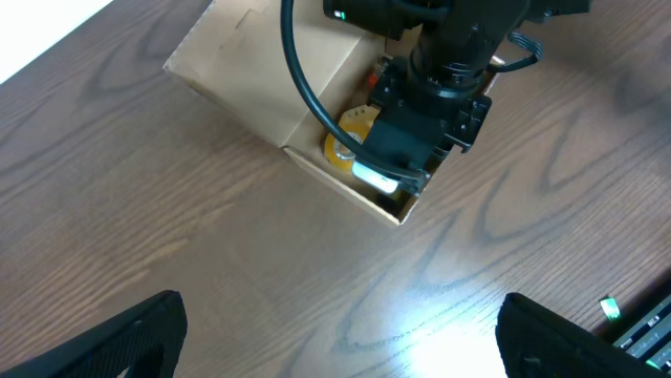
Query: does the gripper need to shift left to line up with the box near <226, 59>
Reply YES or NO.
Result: YES
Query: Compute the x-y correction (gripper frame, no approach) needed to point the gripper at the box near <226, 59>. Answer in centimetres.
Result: 11.9 to the left and 3.7 up
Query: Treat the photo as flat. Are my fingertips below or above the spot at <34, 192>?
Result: below
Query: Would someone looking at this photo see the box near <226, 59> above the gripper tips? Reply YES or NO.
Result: YES
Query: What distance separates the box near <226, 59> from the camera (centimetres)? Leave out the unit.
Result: 36.2
